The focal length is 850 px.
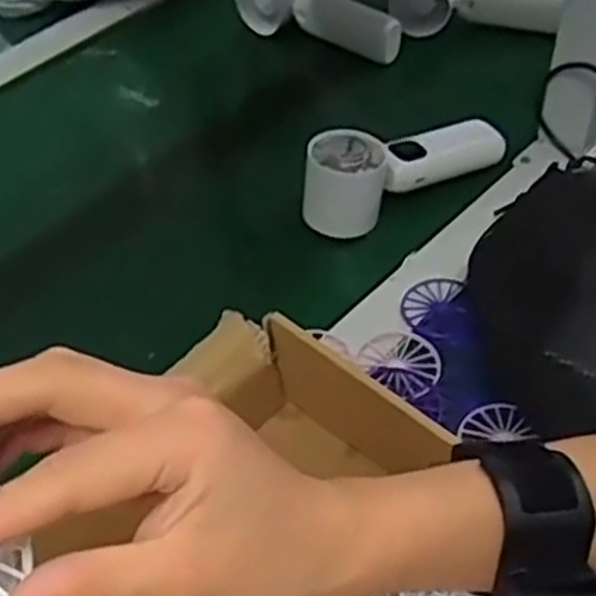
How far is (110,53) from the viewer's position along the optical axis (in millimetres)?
863

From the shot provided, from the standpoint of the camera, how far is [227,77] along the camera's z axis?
3.003 ft

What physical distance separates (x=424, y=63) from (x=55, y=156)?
0.353m

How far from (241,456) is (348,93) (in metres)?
0.691

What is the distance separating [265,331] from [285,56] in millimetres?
502

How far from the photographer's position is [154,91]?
2.955 feet

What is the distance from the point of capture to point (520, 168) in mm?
629

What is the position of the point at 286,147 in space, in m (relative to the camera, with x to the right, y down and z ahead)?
(-0.013, -0.163, 0.946)

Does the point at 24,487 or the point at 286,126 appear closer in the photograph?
the point at 24,487

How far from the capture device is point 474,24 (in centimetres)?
76.8

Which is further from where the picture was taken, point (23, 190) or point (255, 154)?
point (255, 154)

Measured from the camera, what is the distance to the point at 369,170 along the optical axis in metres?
0.573

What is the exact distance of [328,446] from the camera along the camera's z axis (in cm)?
48.6

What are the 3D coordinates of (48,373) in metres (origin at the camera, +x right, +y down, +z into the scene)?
(-0.070, 0.022, 0.238)

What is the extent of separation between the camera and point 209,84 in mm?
923

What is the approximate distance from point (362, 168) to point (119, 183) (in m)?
0.350

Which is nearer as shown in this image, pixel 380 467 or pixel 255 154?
pixel 380 467

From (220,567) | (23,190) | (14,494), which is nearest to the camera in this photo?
(14,494)

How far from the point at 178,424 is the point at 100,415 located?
26 mm

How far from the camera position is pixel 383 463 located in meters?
0.460

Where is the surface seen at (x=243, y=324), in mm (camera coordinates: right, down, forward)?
(-30, 15, 465)

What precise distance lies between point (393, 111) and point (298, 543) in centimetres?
67.8

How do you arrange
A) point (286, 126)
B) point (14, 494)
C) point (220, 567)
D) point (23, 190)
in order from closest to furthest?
point (14, 494)
point (220, 567)
point (23, 190)
point (286, 126)
